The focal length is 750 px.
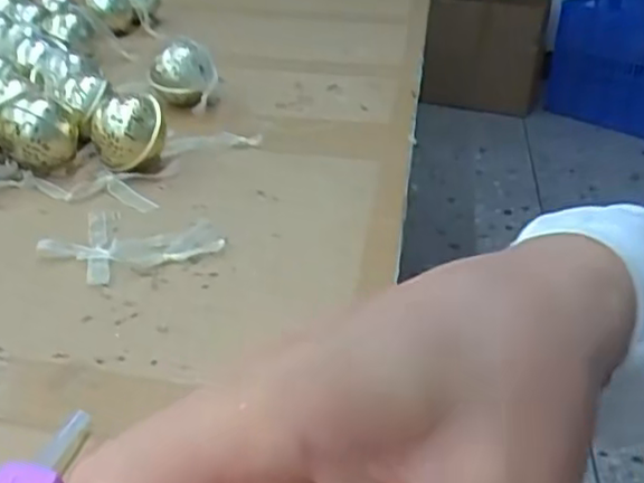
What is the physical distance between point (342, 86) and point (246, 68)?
0.111 m

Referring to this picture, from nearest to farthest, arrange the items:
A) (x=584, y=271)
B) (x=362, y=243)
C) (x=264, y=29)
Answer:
1. (x=584, y=271)
2. (x=362, y=243)
3. (x=264, y=29)

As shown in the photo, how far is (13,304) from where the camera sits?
15.79 inches

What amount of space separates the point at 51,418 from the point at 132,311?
0.282 feet

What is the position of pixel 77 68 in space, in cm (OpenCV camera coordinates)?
(-21.1, -14.9, 63.5)

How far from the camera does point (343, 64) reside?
82.8 cm

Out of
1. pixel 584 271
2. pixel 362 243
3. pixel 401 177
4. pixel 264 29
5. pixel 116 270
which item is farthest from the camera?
pixel 264 29

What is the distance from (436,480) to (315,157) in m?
0.466

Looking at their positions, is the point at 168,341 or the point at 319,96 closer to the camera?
the point at 168,341

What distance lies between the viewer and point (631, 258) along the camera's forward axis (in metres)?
0.182

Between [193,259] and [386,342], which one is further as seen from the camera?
[193,259]

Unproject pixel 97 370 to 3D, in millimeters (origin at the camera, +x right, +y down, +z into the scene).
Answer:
(-110, 63, 361)

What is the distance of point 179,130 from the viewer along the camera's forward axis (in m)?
0.643

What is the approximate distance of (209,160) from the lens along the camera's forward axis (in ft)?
1.883

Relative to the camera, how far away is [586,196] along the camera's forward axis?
2577 mm

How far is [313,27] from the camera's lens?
102.8cm

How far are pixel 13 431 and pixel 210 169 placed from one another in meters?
0.282

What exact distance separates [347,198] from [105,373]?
0.230m

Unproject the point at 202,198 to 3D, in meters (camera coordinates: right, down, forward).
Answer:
(-0.085, -0.031, 0.527)

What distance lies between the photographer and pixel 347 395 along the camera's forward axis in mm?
133

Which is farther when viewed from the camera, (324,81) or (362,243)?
(324,81)

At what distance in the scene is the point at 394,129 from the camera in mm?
635

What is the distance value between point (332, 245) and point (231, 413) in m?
0.348
